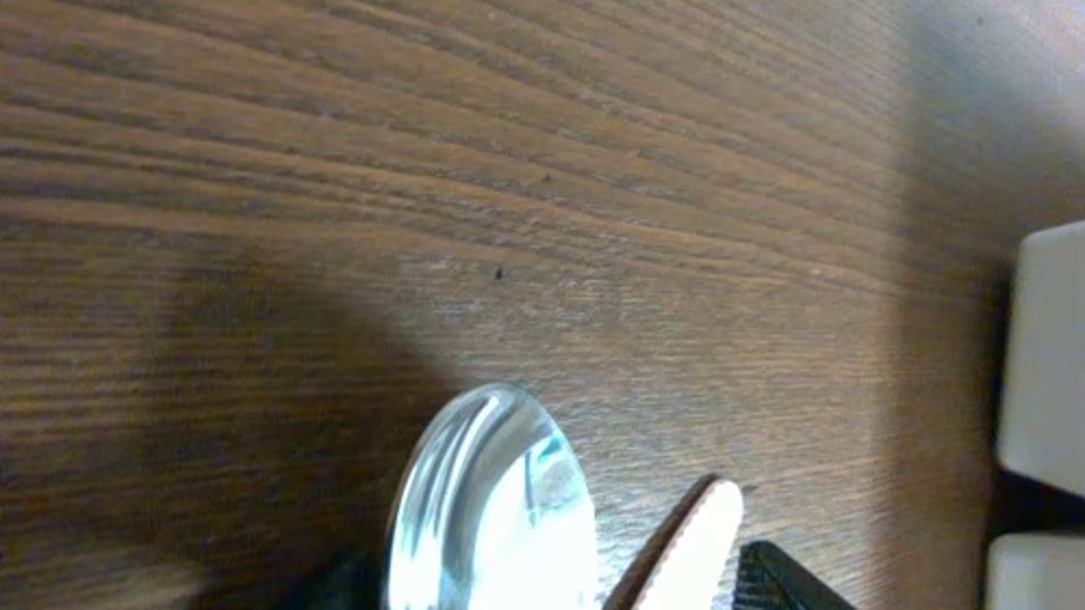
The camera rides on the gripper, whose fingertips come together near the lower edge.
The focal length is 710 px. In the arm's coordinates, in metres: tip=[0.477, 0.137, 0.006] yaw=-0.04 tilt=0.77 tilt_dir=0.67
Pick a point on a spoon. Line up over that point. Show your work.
Spoon: at (493, 545)
Spot straight below the gripper: (521, 566)
Offset right in the picture ≈ -0.005 m
Offset up in the picture ≈ 0.004 m
Picture right, in the arm's axes = (cos(yaw), sin(yaw)) = (cos(-0.04), sin(-0.04)) = (0.999, -0.040)
Picture up, in the arm's axes = (-sin(yaw), cos(yaw)) = (0.040, 0.999)
Move = offset right × picture right + offset up × picture up = -0.005 × (0.999, -0.040) + 0.004 × (0.040, 0.999) = (-0.005, 0.004) m
Target = tip + move = (0.477, 0.137) + (-0.005, 0.004) = (0.472, 0.141) m
Length of the move = √((-0.005)² + 0.004²) = 0.006 m
Lined up before moving (within 0.02 m)? 0.006 < 0.02, so yes
